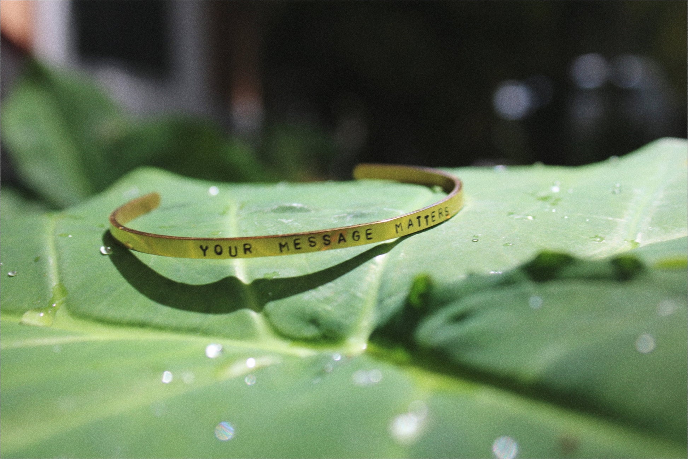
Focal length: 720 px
Q1. Tell me the distance from the viewpoint to the dew drop at pixel column 290, row 209. A rough figure will do.
A1. 14 cm

Q2. Let me check the distance from pixel column 11, row 345 to the gold bracelet at pixel column 294, row 238. A rough figure will do.
A2. 5 cm

Q3. How far is the gold bracelet at pixel column 294, row 238 from where the picture was taken? A rough figure will do.
A3. 12 cm

Q4. depth of pixel column 505, row 314
A rough figure will do.
A4. 9 cm

